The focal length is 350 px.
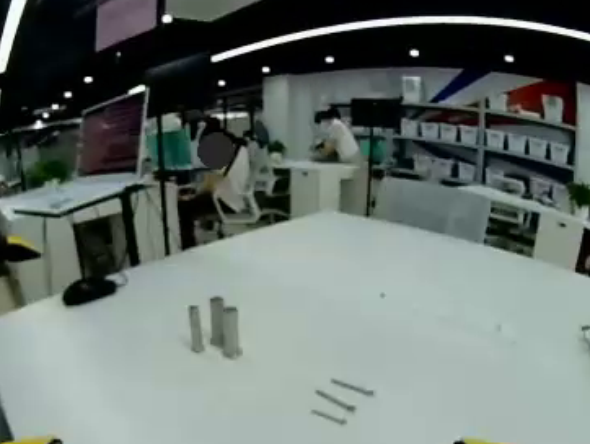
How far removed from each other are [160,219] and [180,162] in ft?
1.46

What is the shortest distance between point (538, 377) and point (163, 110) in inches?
86.88

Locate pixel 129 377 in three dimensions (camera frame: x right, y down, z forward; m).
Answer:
(-0.195, 0.180, 0.345)

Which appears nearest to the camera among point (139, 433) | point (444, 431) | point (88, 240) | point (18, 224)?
point (139, 433)

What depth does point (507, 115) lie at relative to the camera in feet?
13.61

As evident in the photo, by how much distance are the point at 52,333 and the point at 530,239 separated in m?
4.25

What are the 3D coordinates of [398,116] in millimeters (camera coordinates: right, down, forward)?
(1248, -1291, 3910)

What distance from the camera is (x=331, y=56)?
19.131ft

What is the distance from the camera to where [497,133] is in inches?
169.25

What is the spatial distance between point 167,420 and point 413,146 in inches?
218.47

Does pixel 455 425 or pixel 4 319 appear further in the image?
pixel 4 319

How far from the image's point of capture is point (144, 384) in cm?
33.7

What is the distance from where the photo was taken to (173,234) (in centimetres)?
238.4

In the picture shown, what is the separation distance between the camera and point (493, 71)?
14.805ft

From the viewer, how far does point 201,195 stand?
2536 mm

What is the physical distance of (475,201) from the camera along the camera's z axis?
3.536 feet

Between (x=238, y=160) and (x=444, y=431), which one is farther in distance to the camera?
(x=238, y=160)

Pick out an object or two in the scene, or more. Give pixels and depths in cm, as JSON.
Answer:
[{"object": "metal pins", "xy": [217, 325], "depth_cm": 42.7}]
